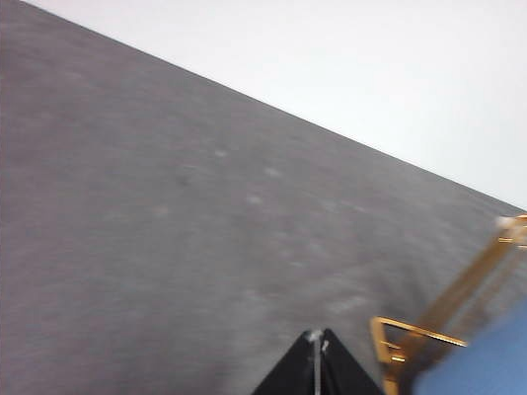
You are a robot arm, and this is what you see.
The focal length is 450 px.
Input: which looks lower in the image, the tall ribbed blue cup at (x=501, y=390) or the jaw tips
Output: the tall ribbed blue cup at (x=501, y=390)
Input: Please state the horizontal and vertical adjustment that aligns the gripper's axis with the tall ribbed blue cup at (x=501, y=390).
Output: 10.9 cm to the right, 10.9 cm down
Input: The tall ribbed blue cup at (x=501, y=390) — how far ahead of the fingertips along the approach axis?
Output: 11.5 cm
